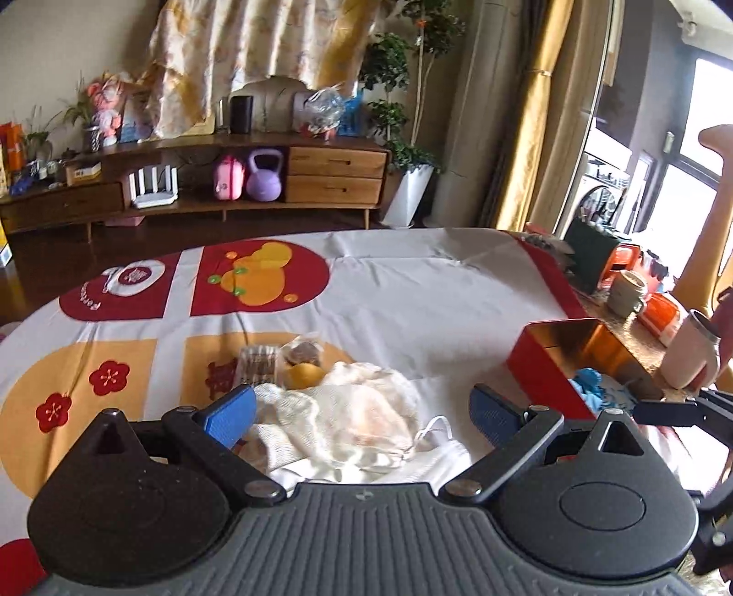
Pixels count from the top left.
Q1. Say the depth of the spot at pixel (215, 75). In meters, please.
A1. 1.281 m.

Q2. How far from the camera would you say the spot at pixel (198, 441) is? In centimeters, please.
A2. 7.1 cm.

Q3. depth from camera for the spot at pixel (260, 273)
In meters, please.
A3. 0.508 m.

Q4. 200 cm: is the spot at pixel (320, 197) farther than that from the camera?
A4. No.

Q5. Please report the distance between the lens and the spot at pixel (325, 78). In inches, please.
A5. 57.8 in.

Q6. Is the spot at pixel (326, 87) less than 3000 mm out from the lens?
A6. Yes.

